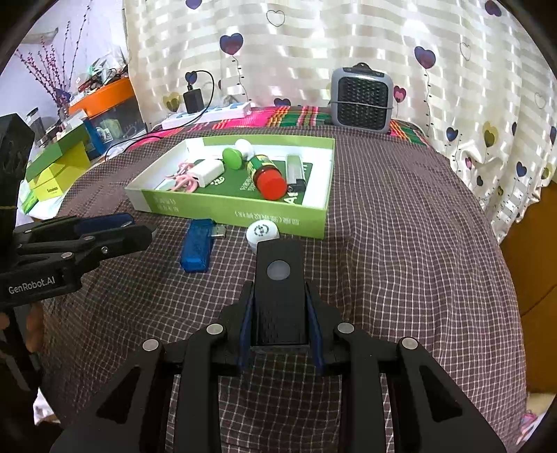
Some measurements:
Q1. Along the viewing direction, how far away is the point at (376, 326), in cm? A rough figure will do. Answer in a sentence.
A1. Looking through the camera, the point at (376, 326) is about 13 cm away.

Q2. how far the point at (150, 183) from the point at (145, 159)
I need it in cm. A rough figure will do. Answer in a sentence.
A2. The direct distance between the point at (150, 183) and the point at (145, 159) works out to 16 cm.

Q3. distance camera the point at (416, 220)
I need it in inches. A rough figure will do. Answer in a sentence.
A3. The point at (416, 220) has a depth from the camera of 8 in.

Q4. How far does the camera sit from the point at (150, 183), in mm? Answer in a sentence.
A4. The point at (150, 183) appears at a camera distance of 254 mm.

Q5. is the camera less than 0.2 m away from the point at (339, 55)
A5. Nope.

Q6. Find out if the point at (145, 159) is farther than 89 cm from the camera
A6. Nope.

